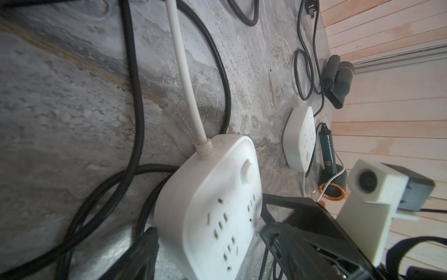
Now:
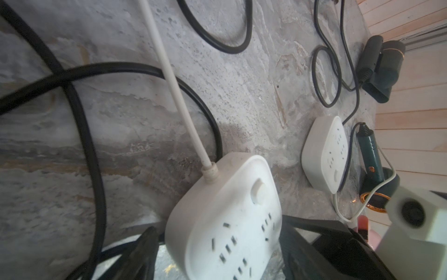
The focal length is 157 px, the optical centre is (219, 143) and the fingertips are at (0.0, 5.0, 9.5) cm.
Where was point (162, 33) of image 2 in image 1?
out of view
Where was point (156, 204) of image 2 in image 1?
[177, 140]
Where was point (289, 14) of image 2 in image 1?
[281, 13]
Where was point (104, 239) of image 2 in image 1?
[138, 163]
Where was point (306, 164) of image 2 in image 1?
[285, 144]
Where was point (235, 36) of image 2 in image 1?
[245, 15]
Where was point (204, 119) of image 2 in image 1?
[218, 76]
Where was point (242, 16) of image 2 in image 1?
[250, 1]
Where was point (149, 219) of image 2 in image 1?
[171, 152]
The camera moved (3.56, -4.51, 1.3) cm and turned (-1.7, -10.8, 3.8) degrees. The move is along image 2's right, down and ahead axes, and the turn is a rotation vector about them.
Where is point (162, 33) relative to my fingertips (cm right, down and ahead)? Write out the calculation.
Same point in image 1: out of view, so can't triangulate
Estimated depth ≈ 10.8 cm
Right of the camera ≈ -4.0 cm
Down from the camera ≈ -7.1 cm
From the fingertips = (right, down, depth) - fingertips = (-4.0, -7.1, 10.8) - (0.0, 5.0, 9.5) = (-4.0, -12.1, 1.3) cm
Between the fingers? no
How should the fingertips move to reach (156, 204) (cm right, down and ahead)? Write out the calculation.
Same point in image 1: (177, 140)
Lens distortion: small
Corrected for the turn = (177, 140) rotated by (1.7, 10.8, -3.8) degrees = (207, 137)
Disparity in y = 137 - 204 = -67 px
Pixels from centre = 137 - 143 = -6 px
Depth = (focal length · move down - pixels from centre · move ahead) / disparity = (157 · (-4.51) - (-6) · 1.3) / (-67) = (-708.07 - (-7.8)) / (-67) = -700.27 / (-67) = 10.5 cm
Right of the camera ≈ -4.2 cm
Down from the camera ≈ 3.8 cm
From the fingertips = (right, down, depth) - fingertips = (-4.2, 3.8, 10.5) - (0.0, 5.0, 9.5) = (-4.2, -1.2, 1.0) cm
Between the fingers? maybe
